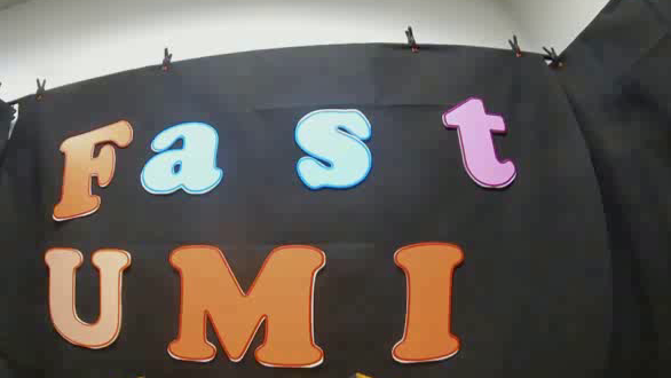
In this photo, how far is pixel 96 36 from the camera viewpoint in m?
1.46

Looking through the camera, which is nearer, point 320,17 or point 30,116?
point 30,116

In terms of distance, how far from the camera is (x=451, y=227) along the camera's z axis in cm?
89.5

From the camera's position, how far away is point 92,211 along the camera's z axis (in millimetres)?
923

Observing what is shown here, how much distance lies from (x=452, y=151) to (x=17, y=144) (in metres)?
1.50

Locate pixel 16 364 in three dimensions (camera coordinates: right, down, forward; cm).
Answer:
(-97.6, 62.7, 73.2)

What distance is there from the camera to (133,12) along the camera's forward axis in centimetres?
154.8

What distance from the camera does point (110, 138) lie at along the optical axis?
1.02 metres

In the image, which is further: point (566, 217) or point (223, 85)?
point (223, 85)

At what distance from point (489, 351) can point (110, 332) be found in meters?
0.97

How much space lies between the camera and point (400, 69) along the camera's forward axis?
1.11 metres

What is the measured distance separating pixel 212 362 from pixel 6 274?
79.6cm

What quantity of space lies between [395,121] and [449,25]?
112.4cm

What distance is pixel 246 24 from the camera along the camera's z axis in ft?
4.99

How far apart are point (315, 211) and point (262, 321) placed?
0.33 m

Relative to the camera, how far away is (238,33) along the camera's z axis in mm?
1485

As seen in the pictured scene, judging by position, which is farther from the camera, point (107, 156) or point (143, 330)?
point (107, 156)

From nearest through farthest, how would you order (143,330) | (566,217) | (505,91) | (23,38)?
(143,330) < (566,217) < (505,91) < (23,38)

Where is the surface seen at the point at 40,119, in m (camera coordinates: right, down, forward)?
(-1.090, -0.348, 1.090)

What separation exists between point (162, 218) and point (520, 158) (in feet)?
3.30

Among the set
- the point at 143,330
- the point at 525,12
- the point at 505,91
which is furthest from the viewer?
the point at 525,12

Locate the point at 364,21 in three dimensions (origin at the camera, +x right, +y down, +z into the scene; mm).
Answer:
(179, -901, 1611)

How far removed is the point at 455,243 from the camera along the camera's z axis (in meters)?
0.88
